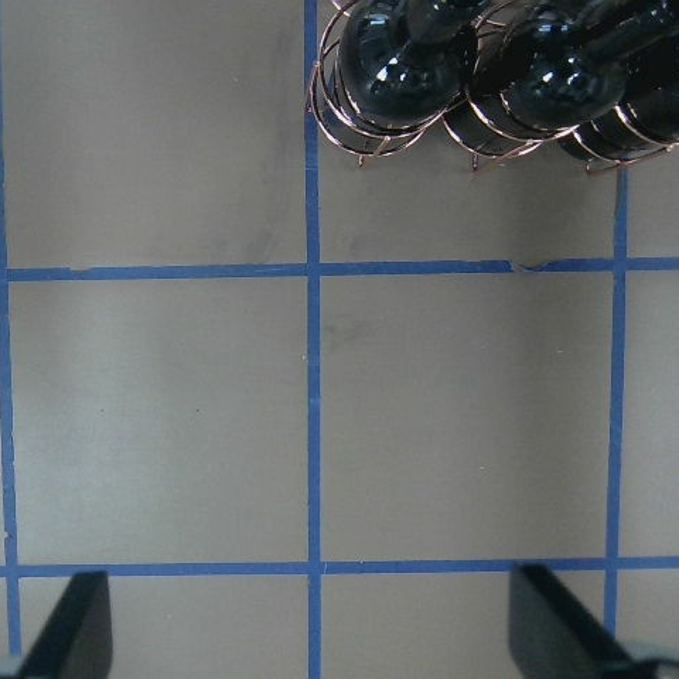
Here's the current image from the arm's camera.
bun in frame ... N
